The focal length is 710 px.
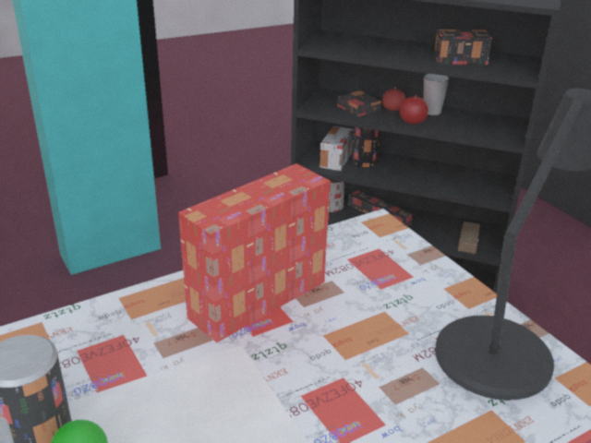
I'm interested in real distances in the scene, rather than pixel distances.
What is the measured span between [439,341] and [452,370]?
50mm

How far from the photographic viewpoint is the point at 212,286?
2.760ft

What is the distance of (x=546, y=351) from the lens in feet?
2.824

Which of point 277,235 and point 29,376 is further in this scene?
point 277,235

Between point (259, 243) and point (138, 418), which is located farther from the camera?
point (259, 243)

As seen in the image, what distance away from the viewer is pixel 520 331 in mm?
890

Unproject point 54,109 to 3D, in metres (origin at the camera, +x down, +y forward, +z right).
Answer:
(-0.301, 1.894, -0.648)

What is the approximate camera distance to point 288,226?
89.1 centimetres

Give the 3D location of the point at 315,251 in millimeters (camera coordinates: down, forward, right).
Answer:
(41, 953, 27)

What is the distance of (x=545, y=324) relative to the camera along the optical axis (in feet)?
6.609

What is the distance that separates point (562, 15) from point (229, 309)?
1917mm

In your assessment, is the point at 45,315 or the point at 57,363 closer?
the point at 57,363

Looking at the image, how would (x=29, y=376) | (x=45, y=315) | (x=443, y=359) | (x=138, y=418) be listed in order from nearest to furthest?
(x=29, y=376) < (x=138, y=418) < (x=443, y=359) < (x=45, y=315)

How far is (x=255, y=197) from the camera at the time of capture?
87.2 centimetres

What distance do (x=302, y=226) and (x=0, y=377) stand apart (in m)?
0.401

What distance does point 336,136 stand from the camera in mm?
2030

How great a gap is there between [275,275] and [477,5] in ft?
3.343

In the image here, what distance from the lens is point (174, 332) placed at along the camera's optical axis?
90.3 centimetres

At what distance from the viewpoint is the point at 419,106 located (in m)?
1.836

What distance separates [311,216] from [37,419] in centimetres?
40.5

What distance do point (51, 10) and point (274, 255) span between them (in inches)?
47.25

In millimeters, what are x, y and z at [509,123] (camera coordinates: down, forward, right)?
(-264, 1897, 575)

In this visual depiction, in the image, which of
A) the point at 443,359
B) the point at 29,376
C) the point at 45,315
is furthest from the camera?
the point at 45,315
